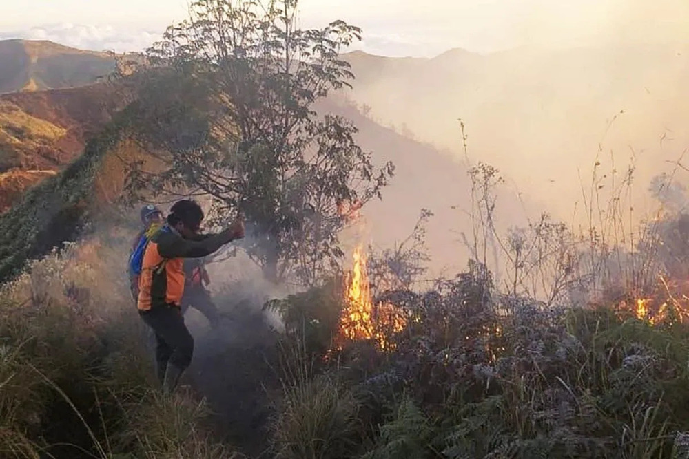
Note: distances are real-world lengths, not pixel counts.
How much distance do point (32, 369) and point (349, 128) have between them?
4.54m

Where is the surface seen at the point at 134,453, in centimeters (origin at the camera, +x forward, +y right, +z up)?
(418, -129, -137)

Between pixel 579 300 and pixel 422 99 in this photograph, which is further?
pixel 422 99

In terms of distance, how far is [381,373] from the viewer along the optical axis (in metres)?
4.54

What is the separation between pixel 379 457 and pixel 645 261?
276 centimetres

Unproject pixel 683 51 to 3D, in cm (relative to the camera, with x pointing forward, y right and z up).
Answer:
(3422, 1699, 892)

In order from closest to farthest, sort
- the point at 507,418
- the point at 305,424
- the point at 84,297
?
the point at 507,418 → the point at 305,424 → the point at 84,297

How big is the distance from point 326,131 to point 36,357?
4077mm

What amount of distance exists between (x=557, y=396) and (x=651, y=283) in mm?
2013

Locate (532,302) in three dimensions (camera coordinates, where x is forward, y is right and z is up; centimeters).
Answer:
(446, 123, -48)

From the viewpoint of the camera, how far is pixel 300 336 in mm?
5621

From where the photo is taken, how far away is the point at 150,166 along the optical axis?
8.91 m

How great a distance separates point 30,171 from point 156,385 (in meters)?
22.7

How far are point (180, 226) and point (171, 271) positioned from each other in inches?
14.5

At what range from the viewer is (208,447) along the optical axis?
13.4 ft

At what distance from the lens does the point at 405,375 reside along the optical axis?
4.36 m

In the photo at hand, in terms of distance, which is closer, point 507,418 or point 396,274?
point 507,418

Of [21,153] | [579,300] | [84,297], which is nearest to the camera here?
[579,300]

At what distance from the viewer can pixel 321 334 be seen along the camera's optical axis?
557cm

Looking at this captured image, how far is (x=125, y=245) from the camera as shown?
876cm

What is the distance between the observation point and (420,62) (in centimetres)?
5759

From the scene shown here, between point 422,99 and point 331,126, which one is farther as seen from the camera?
point 422,99

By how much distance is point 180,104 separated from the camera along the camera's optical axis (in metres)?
7.76
